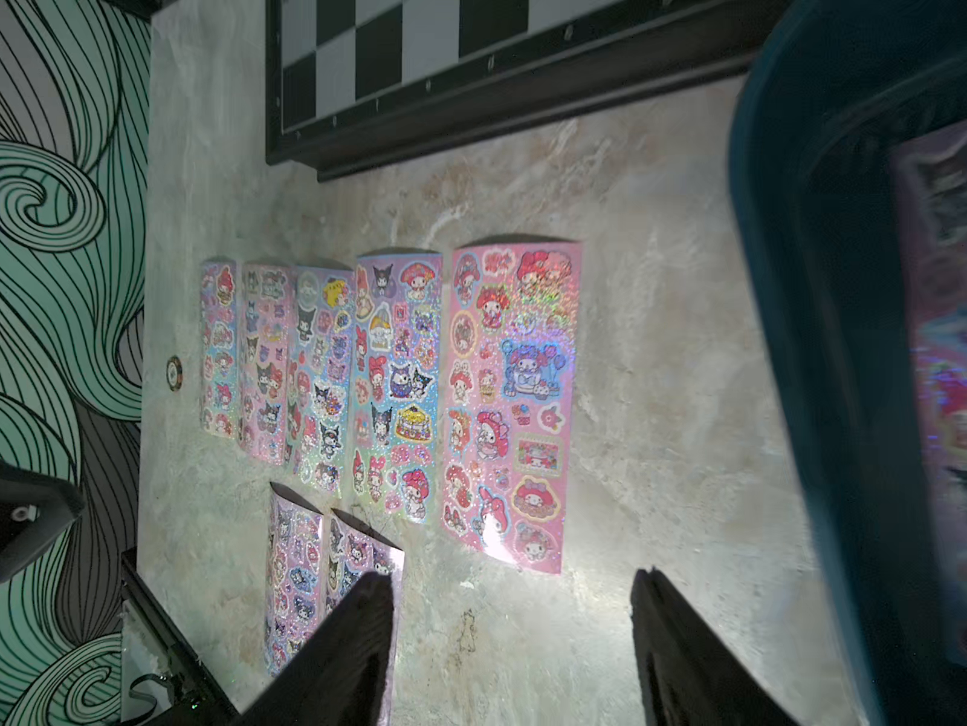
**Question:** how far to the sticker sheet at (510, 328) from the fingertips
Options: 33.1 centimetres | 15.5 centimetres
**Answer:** 15.5 centimetres

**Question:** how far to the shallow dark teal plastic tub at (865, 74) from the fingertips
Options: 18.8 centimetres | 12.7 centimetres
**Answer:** 18.8 centimetres

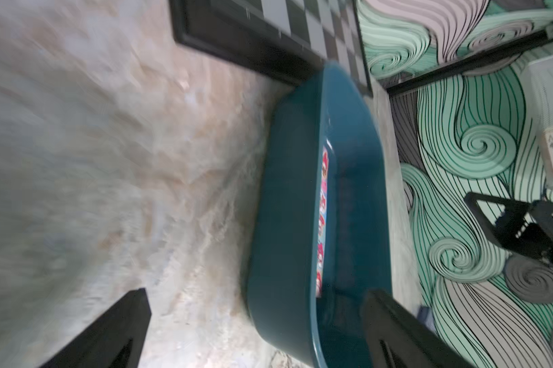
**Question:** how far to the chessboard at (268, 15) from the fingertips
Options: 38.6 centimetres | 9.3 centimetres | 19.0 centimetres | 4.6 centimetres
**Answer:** 19.0 centimetres

